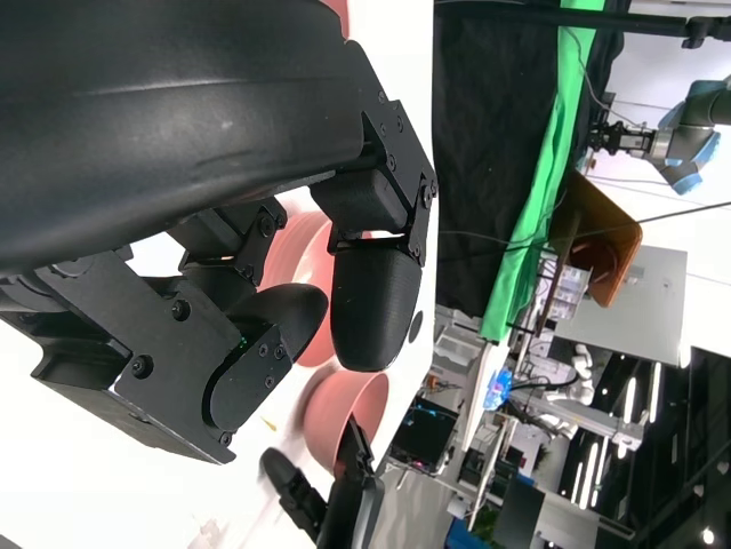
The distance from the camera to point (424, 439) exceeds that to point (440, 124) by 67.0 in.
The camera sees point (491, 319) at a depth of 45.0 in.
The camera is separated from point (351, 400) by 17.0 in.
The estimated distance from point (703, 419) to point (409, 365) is 201.0 in.
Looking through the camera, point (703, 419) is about 177.0 in away.
